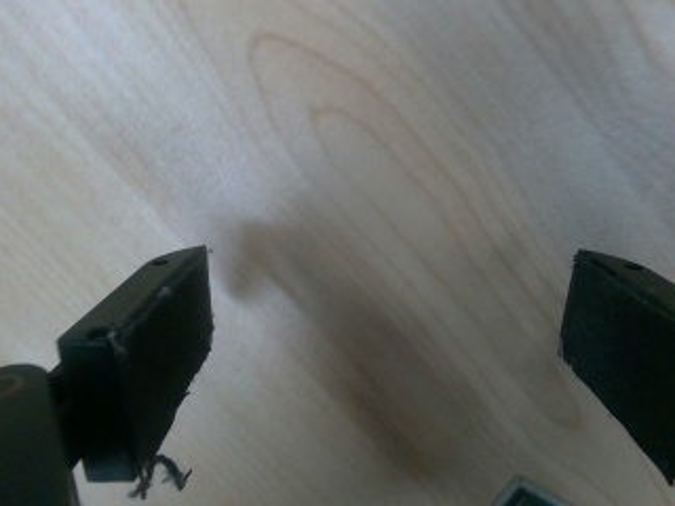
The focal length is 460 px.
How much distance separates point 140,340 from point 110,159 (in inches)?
2.60

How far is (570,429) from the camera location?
0.123 meters

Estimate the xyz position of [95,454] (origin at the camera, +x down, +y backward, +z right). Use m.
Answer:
(0.029, -0.065, -0.034)

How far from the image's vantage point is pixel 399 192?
0.368 ft

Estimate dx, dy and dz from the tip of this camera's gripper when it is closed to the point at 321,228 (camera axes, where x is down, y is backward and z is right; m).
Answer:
(-0.012, -0.003, -0.014)

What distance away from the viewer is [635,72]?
0.103m

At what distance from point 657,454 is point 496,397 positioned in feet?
0.174

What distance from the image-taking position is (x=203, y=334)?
91mm

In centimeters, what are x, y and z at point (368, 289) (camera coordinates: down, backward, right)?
(0.9, -11.8, 0.8)

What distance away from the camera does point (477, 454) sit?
0.126m

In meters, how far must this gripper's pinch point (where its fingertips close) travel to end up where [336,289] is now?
0.012

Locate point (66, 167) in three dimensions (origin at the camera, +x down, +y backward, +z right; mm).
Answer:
(-22, -116, -68)

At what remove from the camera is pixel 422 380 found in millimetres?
122

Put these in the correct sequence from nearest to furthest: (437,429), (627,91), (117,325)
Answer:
(117,325) < (627,91) < (437,429)

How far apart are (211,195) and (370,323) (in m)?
0.052

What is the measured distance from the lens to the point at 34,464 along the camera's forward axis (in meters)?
0.049

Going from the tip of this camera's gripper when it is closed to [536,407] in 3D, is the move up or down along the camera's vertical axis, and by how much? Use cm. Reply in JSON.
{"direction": "down", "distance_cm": 3.5}

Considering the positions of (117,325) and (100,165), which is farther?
(100,165)

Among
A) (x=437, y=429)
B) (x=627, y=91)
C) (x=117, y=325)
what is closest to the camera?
(x=117, y=325)

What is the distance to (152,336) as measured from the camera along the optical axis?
70 mm

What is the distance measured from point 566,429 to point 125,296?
0.378ft

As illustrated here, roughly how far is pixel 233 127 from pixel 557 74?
7.7cm

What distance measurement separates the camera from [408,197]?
0.112m

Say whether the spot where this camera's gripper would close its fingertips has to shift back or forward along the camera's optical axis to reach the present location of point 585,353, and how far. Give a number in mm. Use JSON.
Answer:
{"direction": "back", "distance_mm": 25}

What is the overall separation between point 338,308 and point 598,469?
0.085m

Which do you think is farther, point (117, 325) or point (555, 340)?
point (555, 340)
